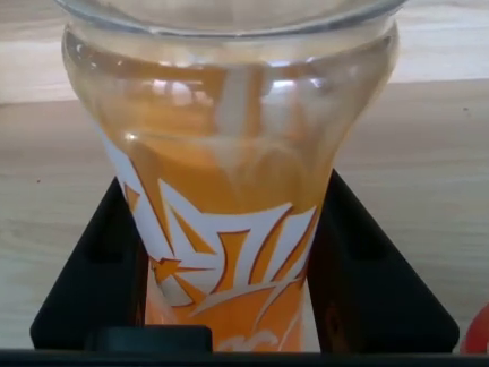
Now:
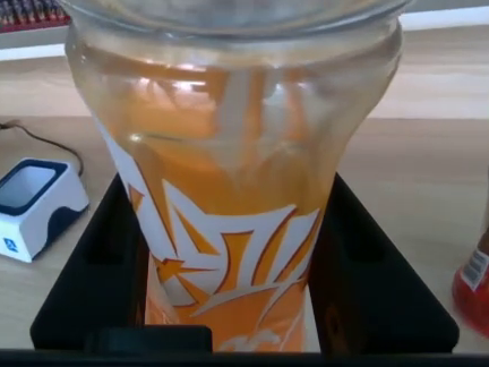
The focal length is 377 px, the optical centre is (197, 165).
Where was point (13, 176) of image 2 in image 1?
out of view
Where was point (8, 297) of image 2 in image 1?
out of view
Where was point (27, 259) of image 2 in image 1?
out of view
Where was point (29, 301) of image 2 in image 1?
out of view
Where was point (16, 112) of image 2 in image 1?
out of view
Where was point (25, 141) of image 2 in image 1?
out of view
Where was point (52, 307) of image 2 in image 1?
on the gripper
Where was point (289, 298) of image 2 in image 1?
on the gripper
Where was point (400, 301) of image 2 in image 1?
on the gripper
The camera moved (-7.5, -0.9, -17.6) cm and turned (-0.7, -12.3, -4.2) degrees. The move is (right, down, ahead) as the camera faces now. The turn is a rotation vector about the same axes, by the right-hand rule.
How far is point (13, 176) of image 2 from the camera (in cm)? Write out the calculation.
In image 1: out of view, so can't triangulate
Depth ≈ 46.5 cm
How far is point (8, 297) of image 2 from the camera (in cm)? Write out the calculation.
In image 1: out of view, so can't triangulate
Depth ≈ 38.4 cm
